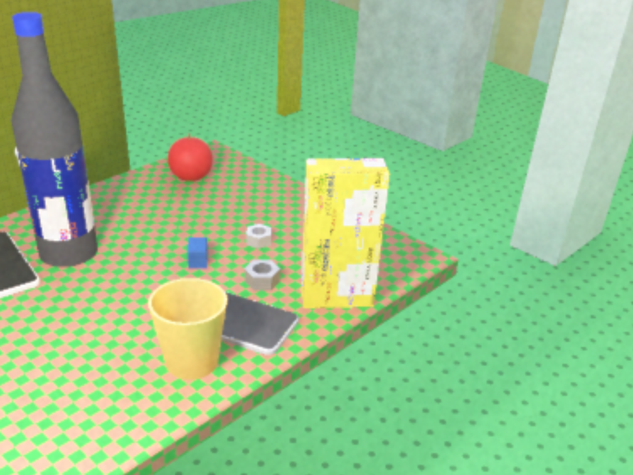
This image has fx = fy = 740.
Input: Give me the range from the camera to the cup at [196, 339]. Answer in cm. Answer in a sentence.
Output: Its depth is about 73.1 cm.
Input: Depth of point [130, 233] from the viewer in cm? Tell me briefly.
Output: Close to 101.2 cm.
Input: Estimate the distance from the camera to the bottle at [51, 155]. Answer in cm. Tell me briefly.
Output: 85.7 cm from the camera.
